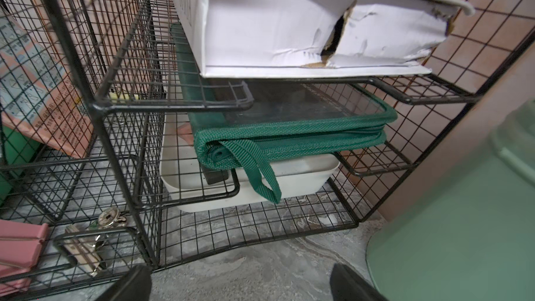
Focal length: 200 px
wrist-cam vertical offset from the gripper's centerline to the storage box at x=258, y=33 (millimeters) = up: 98
the storage box at x=258, y=33 ahead of fingertips along the approach axis (millimeters) = 55
the storage box at x=258, y=33 horizontal offset from tool tip (millimeters) = right: 6
